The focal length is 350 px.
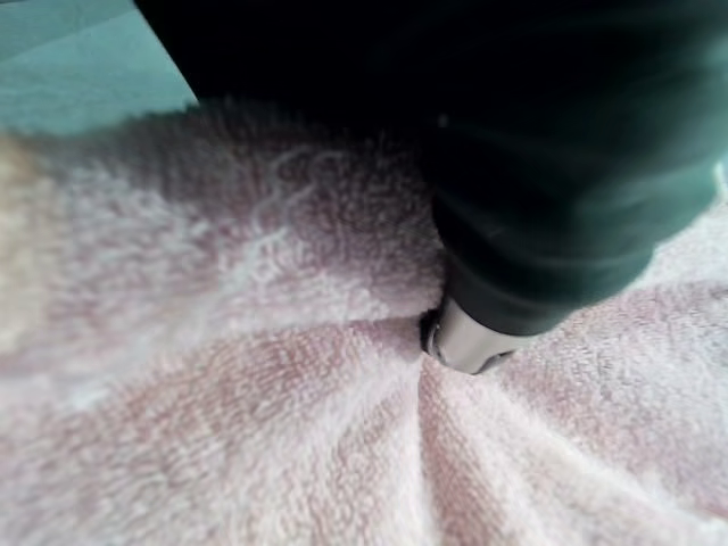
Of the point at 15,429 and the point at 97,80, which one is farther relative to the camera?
the point at 97,80

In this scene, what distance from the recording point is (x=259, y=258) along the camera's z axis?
0.303ft

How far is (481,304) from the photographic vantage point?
0.241 feet

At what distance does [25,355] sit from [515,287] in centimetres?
10.6

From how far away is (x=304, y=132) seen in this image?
3.00 inches

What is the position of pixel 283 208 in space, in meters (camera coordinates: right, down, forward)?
(-0.022, -0.021, 0.087)

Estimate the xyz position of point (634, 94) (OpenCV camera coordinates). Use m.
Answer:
(0.028, -0.021, 0.039)

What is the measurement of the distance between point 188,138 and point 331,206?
32 mm

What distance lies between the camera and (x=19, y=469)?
3.03 inches

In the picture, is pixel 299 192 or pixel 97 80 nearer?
pixel 299 192

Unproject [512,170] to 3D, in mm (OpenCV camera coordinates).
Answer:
(21, -19, 54)

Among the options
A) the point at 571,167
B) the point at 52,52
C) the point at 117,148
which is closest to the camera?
the point at 571,167

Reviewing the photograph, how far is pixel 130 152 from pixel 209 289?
0.035 metres

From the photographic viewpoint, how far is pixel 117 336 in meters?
0.091

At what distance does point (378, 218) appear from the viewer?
0.277 ft

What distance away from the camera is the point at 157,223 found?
0.085 m

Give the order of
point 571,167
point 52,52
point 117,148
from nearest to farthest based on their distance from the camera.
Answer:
1. point 571,167
2. point 117,148
3. point 52,52

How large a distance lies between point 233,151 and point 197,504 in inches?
3.45

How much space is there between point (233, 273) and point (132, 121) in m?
0.039

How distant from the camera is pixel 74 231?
7.9cm

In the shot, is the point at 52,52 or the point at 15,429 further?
the point at 52,52

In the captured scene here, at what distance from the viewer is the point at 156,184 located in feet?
0.267

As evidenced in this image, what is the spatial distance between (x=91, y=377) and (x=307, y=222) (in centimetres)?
6.7
